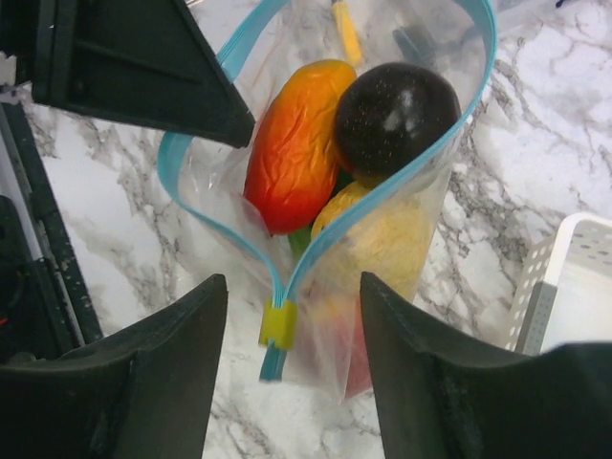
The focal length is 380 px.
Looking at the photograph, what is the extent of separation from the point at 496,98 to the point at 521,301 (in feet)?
0.734

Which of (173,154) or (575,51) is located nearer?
(173,154)

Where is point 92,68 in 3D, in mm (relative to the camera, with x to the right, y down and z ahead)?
(-79, -60, 136)

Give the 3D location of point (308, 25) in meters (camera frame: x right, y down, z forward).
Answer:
(0.000, -0.249, 0.450)

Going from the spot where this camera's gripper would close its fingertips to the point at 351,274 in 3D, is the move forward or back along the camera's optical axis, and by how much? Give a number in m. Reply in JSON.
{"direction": "forward", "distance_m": 0.049}

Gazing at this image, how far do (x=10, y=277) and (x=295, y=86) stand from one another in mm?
352

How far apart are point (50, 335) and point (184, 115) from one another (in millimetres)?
326

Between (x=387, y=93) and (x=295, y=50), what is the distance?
0.995ft

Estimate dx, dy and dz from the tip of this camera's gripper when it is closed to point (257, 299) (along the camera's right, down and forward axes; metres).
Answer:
(-0.044, 0.047, 0.219)

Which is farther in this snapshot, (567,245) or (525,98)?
(525,98)

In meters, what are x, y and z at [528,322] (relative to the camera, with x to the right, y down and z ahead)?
(0.161, 0.067, 0.273)

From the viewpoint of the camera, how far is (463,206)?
1.245 feet

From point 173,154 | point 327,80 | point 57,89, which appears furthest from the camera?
point 327,80

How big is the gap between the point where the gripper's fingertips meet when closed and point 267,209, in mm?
75

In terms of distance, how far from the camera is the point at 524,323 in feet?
0.914

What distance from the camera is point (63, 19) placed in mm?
120

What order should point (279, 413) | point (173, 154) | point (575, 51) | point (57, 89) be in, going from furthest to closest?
point (575, 51) > point (279, 413) > point (173, 154) > point (57, 89)

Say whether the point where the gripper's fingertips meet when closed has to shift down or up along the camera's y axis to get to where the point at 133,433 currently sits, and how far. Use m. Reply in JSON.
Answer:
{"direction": "down", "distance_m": 0.018}

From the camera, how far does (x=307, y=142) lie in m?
0.210

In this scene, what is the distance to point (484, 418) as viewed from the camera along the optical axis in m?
0.052

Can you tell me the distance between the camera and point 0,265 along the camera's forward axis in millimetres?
365

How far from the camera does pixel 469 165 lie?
39.0cm

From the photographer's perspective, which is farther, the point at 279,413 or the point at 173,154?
the point at 279,413

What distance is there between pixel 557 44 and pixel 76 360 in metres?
0.535

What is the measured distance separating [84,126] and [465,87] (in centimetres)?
43.6

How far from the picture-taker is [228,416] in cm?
34.2

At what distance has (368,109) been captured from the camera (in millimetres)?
184
